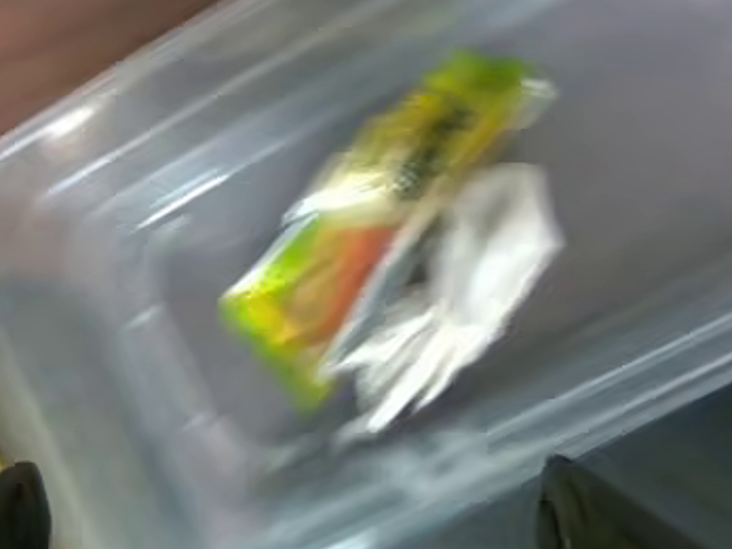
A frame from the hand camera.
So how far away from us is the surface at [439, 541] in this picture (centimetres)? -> About 25.8 cm.
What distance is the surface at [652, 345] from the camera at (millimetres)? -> About 259 mm.
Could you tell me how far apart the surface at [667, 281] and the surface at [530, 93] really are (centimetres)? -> About 8.4 cm.
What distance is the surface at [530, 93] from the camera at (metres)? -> About 0.263 m.
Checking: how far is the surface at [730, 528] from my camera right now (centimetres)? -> About 25.6 cm.
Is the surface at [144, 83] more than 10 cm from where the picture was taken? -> Yes.
